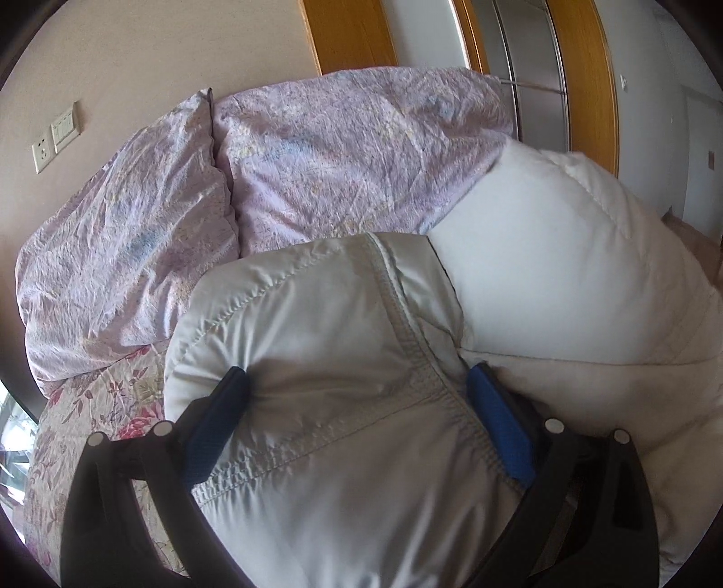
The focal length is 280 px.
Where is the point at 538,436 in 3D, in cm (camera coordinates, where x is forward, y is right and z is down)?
(6.2, 5.3, 4.2)

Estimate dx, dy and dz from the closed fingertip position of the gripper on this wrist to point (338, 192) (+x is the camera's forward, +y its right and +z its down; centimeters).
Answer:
(23.0, -2.9, -17.5)

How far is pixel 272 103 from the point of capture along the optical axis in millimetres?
343

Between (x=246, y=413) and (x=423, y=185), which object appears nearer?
(x=246, y=413)

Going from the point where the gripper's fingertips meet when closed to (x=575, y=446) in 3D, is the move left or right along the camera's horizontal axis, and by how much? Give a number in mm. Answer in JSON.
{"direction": "right", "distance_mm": 62}

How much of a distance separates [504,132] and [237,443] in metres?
0.637

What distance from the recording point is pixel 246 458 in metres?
0.089

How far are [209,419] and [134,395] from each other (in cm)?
32.2

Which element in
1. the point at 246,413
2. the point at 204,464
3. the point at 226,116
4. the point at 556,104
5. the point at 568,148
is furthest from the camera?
the point at 568,148

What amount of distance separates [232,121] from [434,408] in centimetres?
44.3

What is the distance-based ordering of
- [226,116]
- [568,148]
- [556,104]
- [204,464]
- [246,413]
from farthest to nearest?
[568,148]
[556,104]
[226,116]
[246,413]
[204,464]

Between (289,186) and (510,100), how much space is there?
1.092 metres

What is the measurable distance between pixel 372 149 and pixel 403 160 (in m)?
0.047

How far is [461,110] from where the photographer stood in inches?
15.01

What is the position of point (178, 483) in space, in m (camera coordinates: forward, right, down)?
(0.044, -0.044, 0.045)

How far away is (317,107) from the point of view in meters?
0.342

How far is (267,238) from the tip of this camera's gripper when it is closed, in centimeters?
29.4

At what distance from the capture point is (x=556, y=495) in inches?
1.53

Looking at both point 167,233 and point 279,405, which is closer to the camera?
point 279,405

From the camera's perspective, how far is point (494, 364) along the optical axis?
0.341ft

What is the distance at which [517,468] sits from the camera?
0.063 meters

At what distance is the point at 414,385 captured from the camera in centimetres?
10.9

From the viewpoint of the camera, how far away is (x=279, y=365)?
0.113 m

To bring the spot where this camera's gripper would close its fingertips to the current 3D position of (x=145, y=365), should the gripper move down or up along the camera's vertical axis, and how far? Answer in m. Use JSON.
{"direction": "down", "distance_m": 0.066}

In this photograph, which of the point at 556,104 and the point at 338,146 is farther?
the point at 556,104

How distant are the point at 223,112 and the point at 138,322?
35.1cm

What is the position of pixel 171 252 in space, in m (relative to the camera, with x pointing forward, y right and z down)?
(0.312, -0.257, -0.059)
